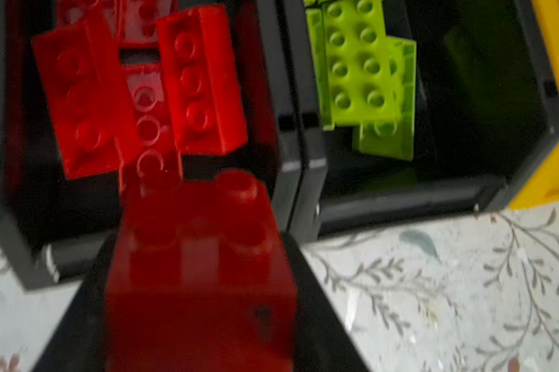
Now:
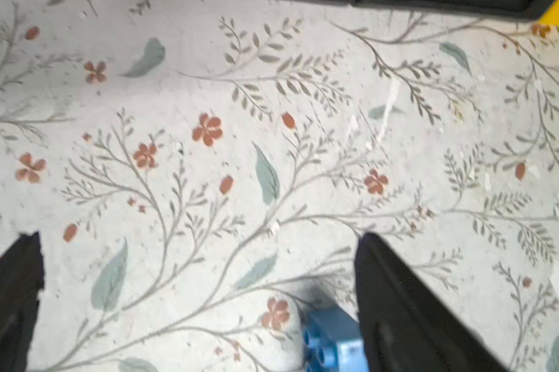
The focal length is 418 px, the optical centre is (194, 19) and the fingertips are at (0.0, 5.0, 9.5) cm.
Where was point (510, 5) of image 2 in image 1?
[466, 204]
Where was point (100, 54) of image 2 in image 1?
[12, 346]
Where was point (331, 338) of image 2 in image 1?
out of view
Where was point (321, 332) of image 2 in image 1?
out of view
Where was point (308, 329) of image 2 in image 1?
out of view
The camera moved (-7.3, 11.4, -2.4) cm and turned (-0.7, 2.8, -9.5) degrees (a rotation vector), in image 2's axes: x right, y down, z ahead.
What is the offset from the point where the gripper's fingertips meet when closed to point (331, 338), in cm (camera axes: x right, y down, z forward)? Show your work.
In image 1: out of view, so can't triangulate
Depth ≈ 19.6 cm
Right of the camera ≈ 6.4 cm
Down from the camera ≈ 14.0 cm
Offset = (right, down, depth) - fingertips = (6.4, 14.0, 19.6) - (0.0, 5.0, 9.5) = (6.4, 9.0, 10.1) cm
Would the fingertips close on that exact spot? no
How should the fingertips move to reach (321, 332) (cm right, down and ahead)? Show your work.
In image 1: out of view, so can't triangulate
Depth ≈ 20.6 cm
Right of the camera ≈ 6.3 cm
Down from the camera ≈ 14.5 cm
Offset = (right, down, depth) - fingertips = (6.3, 14.5, 20.6) - (0.0, 5.0, 9.5) = (6.3, 9.5, 11.1) cm
Would the fingertips close on that exact spot? no
